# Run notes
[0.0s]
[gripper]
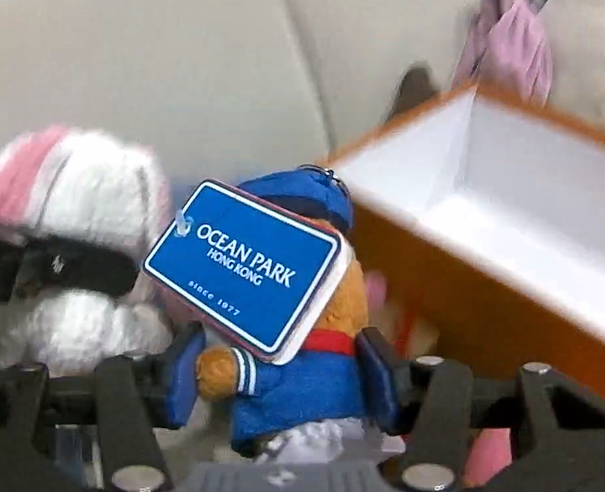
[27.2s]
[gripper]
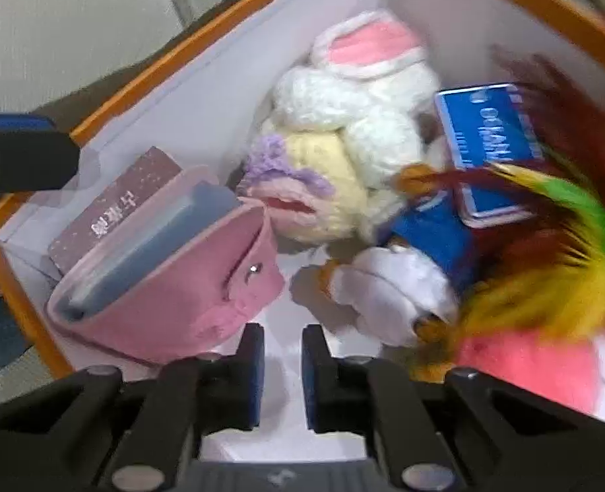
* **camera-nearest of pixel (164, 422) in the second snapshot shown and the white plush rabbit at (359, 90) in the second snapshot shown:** Pixel (164, 422) in the second snapshot shown.
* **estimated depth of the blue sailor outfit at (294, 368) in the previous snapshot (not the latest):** 0.122 m.
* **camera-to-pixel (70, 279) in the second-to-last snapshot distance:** 0.143 m.
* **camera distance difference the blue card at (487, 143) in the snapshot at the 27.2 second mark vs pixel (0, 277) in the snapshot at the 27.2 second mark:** 0.051 m.
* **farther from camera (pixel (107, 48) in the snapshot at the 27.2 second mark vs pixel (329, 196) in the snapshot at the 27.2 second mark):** Pixel (107, 48) in the snapshot at the 27.2 second mark.
